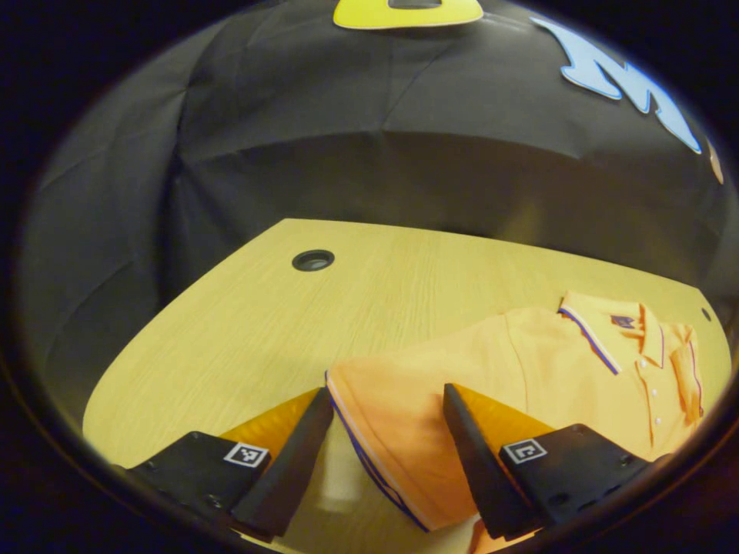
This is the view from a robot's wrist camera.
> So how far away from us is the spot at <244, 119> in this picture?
37.5 centimetres.
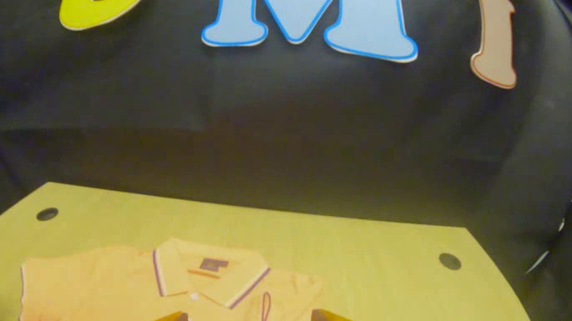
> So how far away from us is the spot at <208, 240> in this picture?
42.2 centimetres.
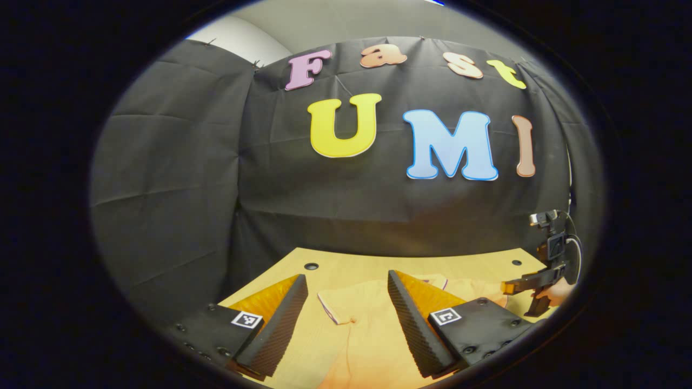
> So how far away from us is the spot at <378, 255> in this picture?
73.7 centimetres.
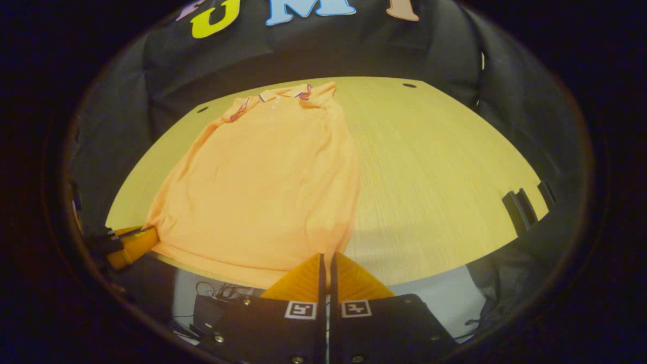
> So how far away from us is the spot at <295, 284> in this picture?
9.1 centimetres.
